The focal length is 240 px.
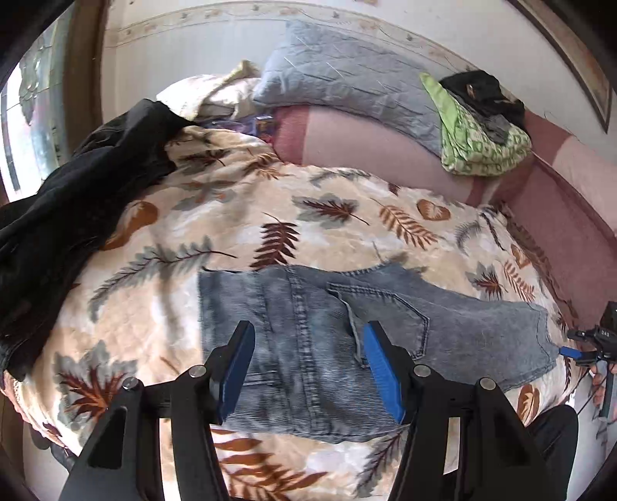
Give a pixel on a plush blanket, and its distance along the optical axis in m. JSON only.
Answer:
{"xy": [239, 215], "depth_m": 0.380}

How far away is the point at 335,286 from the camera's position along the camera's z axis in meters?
0.28

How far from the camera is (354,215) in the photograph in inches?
18.48

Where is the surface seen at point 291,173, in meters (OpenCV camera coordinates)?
(-0.040, -0.229, 0.562)

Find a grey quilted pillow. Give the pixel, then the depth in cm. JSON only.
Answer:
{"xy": [347, 84], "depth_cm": 50.3}

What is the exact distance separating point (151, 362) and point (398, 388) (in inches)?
9.18

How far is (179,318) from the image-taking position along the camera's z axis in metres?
0.23

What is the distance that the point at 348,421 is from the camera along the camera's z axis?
16.5 cm

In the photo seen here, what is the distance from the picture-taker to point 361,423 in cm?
16.5

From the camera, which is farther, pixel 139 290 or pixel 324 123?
pixel 324 123

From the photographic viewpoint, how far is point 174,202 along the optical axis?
36.4cm

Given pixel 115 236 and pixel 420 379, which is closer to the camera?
pixel 420 379

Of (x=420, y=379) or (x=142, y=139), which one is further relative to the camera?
(x=142, y=139)

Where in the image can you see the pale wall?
(185, 58)

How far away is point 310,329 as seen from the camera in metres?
0.22

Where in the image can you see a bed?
(570, 215)

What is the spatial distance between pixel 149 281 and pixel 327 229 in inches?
11.73

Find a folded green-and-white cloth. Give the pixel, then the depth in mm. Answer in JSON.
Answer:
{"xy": [478, 142], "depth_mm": 497}

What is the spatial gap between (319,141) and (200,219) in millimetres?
446

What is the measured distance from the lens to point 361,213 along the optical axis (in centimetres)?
48.3

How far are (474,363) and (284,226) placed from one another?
1.220ft

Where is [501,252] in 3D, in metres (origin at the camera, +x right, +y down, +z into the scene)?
(0.564, -0.037, 0.517)
